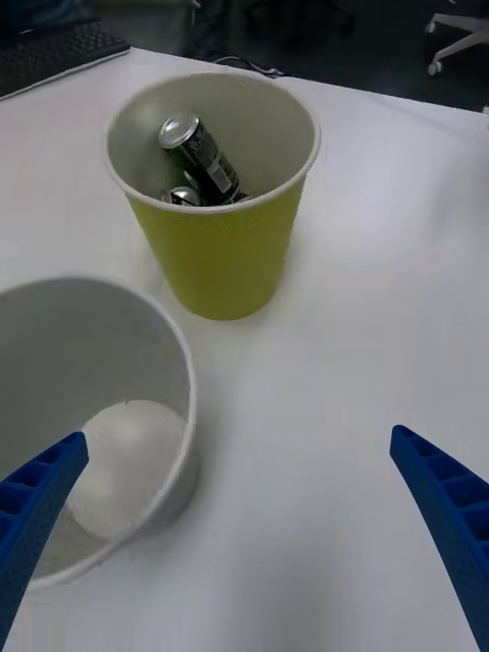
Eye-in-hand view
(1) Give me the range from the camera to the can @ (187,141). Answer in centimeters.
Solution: It's roughly 44 centimeters from the lens.
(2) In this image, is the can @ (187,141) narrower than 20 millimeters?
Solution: no
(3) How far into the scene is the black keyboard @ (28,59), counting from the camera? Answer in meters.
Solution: Around 0.87 meters.
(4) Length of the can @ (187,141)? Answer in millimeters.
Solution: My estimate is 118 millimeters.
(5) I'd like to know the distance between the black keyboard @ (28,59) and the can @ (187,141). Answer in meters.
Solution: ~0.71 meters
